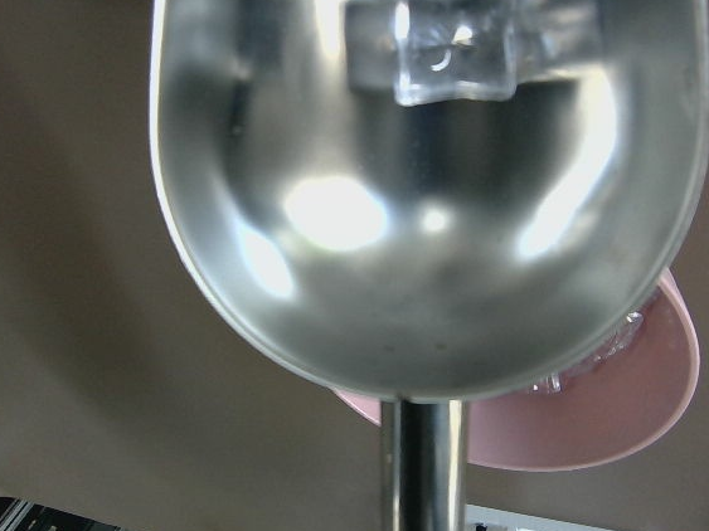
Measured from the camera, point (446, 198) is 12.1 cm away.
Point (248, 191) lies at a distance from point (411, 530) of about 7.6 cm.
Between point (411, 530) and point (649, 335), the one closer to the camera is point (411, 530).
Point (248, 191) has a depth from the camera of 12.5 cm.
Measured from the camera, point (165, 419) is 68.8 cm away.
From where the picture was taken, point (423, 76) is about 11.9 cm away.
